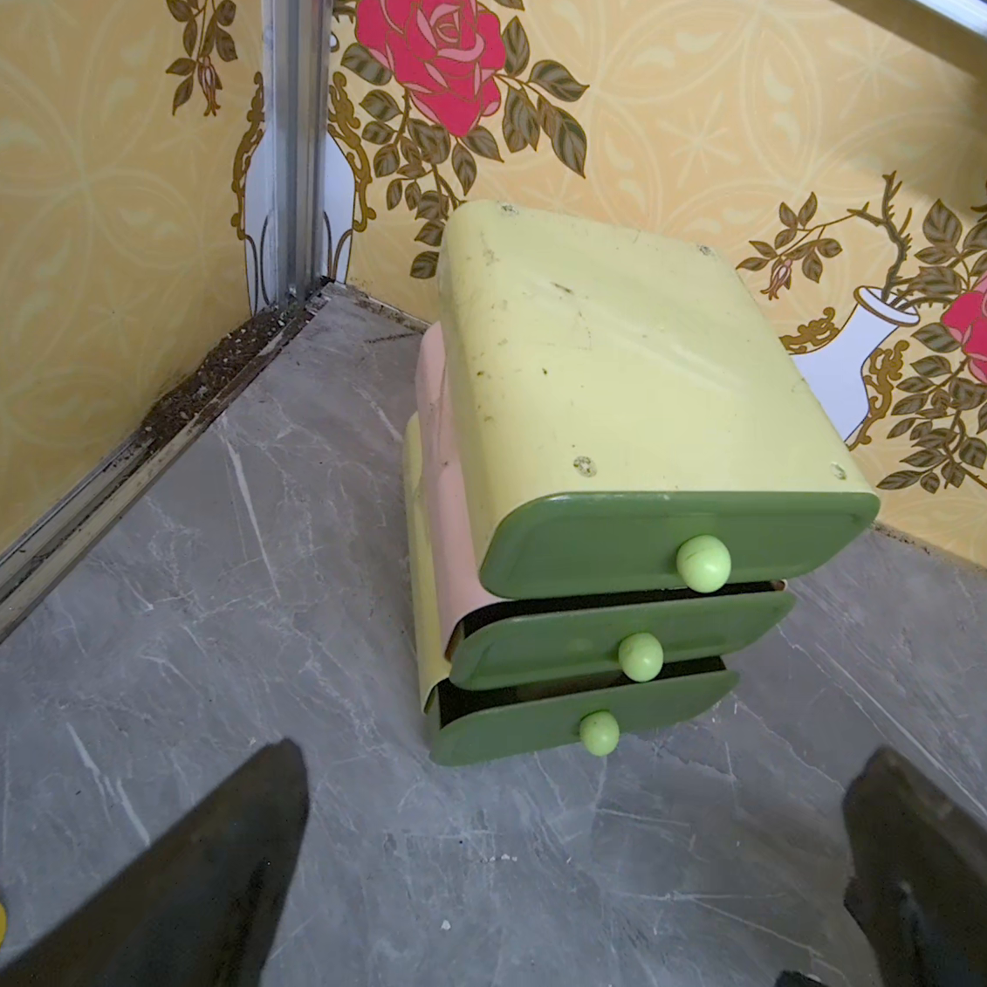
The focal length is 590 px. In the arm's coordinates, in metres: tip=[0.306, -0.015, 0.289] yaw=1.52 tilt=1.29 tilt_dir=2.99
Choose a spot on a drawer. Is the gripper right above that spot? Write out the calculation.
Drawer: pixel (484, 723)
Going straight down, the gripper lands: below the image
Error right in the image ≈ 0.031 m
Error up in the image ≈ 0.097 m
Image right, in the arm's axes = (cos(yaw), sin(yaw)) = (cos(1.52), sin(1.52)) = (0.051, 0.999)
Image up, in the arm's axes = (-sin(yaw), cos(yaw)) = (-0.999, 0.051)
Move = error right × image right + error up × image up = 0.031 × (0.051, 0.999) + 0.097 × (-0.999, 0.051) = (-0.095, 0.036) m
Target = tip + move = (0.306, -0.015) + (-0.095, 0.036) = (0.211, 0.021) m
Length of the move = √((-0.095)² + 0.036²) = 0.102 m
Lined up (within 0.02 m)? 0.102 ≥ 0.02, so no
